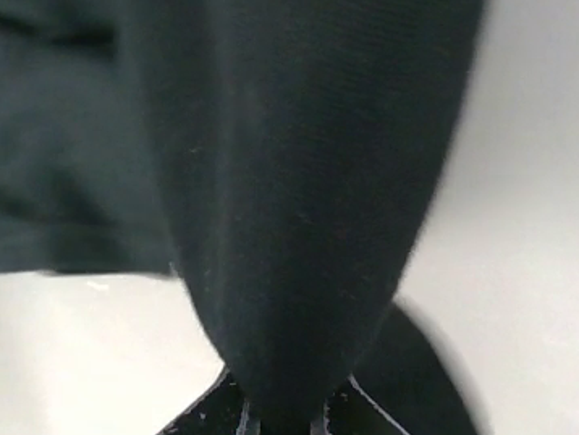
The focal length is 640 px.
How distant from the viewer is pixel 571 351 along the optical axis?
0.283 meters

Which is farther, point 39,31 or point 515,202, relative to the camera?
point 39,31

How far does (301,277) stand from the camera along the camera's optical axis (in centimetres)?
9.6

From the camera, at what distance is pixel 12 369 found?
0.415 m

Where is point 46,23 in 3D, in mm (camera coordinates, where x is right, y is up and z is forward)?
(-106, 85, 284)

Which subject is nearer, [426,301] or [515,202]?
[515,202]

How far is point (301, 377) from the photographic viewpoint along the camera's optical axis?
0.319 ft

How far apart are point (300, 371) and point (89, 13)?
0.758 feet

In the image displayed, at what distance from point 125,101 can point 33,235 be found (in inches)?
4.00

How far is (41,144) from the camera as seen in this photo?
30.9cm

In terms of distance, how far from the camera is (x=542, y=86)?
0.779ft

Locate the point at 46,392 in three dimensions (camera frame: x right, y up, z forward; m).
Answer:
(-0.161, -0.116, 0.416)

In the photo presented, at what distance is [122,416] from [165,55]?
0.900 ft

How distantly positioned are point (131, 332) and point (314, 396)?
0.941ft

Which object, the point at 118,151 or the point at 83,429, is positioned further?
the point at 83,429

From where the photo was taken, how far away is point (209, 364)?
1.178 feet

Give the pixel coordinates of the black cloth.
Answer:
(275,109)

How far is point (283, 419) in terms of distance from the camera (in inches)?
3.67
